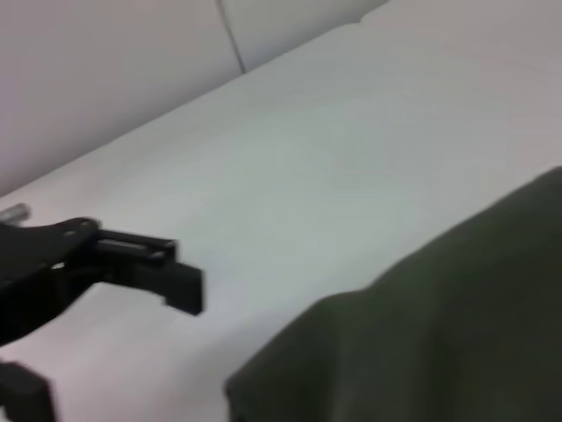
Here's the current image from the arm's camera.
the shirt at (439, 334) camera depth (centimetres): 23
the surface at (422, 308) range from camera (centimetres): 24
line length the shirt at (439, 334) to the surface at (35, 183) (centimetres): 55
